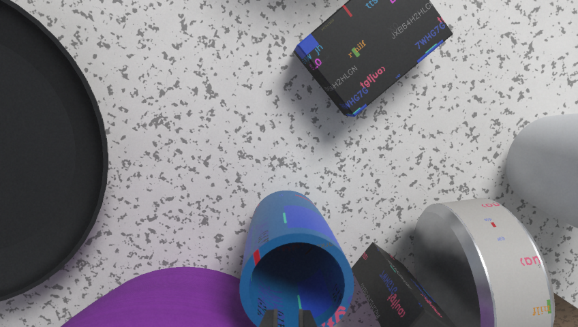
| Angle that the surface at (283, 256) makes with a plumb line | 4 degrees |
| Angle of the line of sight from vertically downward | 10 degrees |
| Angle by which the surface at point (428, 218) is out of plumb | 0 degrees |
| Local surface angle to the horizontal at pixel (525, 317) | 0 degrees |
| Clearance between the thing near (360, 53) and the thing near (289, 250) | 5 centimeters |
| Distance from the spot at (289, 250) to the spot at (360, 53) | 13 centimeters |
